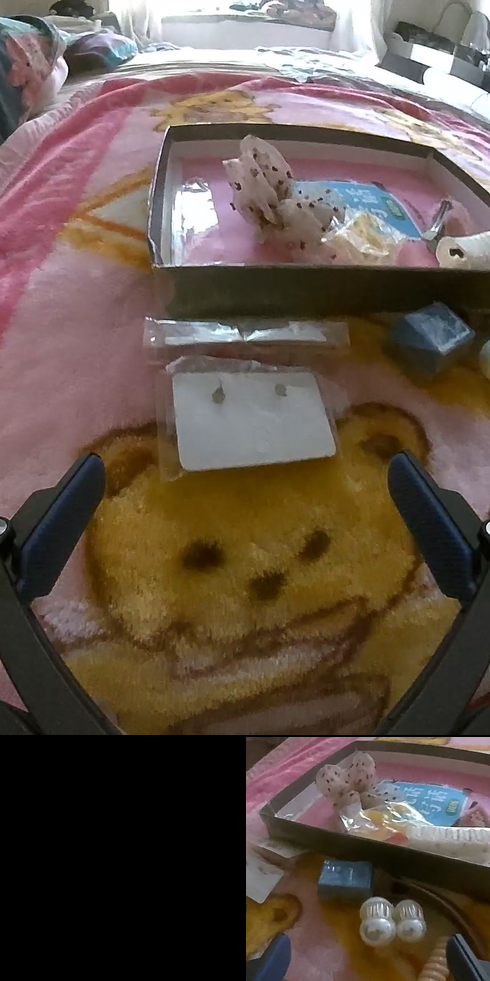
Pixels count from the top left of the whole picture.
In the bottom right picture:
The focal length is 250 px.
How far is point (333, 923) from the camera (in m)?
0.19
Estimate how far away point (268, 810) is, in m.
0.27
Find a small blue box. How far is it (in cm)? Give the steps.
Position in the image: (346, 880)
Edges: (318, 880), (373, 884)
Span in pixels = √((373 − 318)² + (884 − 880)²) = 55 px
Physical span ≈ 4.3 cm
Depth = focal length × physical span / span in pixels = 250 × 4.3 / 55 = 19.5 cm
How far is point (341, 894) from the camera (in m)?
0.19
